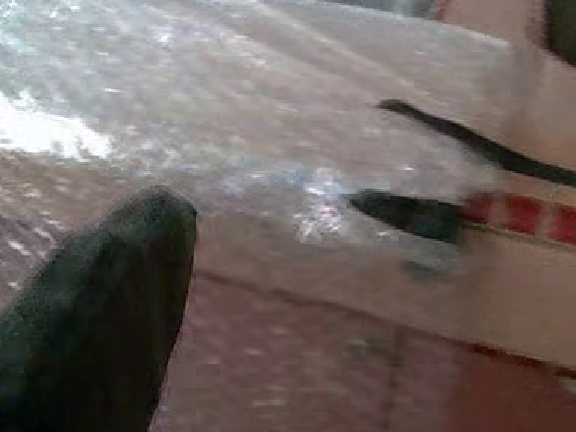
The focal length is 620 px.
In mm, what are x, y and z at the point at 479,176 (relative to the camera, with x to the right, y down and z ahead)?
(74, -16, 229)

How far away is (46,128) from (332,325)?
14.8 centimetres

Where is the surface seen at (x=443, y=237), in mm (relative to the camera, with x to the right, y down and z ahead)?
(56, 7, 218)

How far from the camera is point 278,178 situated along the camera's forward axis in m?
0.233

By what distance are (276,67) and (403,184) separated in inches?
3.69

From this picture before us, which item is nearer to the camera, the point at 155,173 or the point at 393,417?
the point at 155,173

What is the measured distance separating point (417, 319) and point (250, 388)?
101 millimetres

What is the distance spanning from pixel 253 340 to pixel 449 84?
15.1cm

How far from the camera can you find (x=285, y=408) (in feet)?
0.986

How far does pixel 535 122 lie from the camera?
0.916 feet

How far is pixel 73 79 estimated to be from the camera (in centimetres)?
27.3

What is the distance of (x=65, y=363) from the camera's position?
0.207ft

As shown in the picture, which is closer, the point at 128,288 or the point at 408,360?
the point at 128,288

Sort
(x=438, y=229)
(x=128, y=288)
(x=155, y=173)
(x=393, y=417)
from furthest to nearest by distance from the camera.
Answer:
1. (x=393, y=417)
2. (x=155, y=173)
3. (x=438, y=229)
4. (x=128, y=288)

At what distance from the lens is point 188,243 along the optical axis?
101mm

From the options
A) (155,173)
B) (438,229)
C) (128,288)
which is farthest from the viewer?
(155,173)

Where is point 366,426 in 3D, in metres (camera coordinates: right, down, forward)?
(0.037, 0.100, 0.291)

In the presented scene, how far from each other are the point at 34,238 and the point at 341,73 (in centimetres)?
16.8

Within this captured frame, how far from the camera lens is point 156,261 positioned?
86 millimetres

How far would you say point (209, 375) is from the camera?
12.03 inches

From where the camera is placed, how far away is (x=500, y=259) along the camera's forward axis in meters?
0.225

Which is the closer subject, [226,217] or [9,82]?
[226,217]

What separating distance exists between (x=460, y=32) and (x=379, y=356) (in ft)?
0.638
